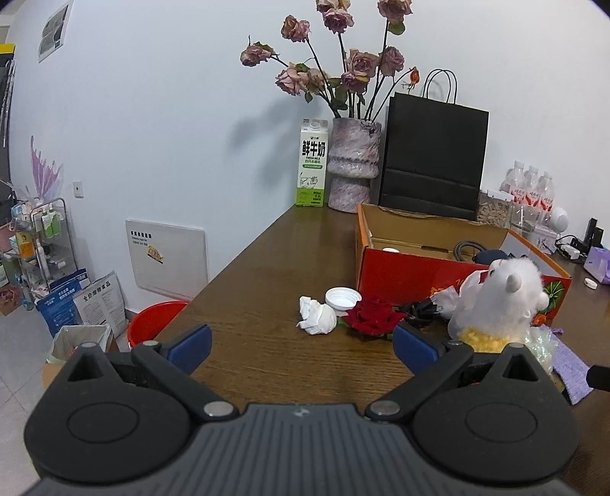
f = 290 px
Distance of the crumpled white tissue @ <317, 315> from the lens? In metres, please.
0.280 metres.
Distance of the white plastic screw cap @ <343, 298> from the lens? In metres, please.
0.320 metres.
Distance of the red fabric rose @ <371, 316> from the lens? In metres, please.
0.268 metres.
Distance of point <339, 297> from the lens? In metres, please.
0.319 metres.
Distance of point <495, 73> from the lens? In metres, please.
0.561 metres.
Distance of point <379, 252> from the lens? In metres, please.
0.307 metres.
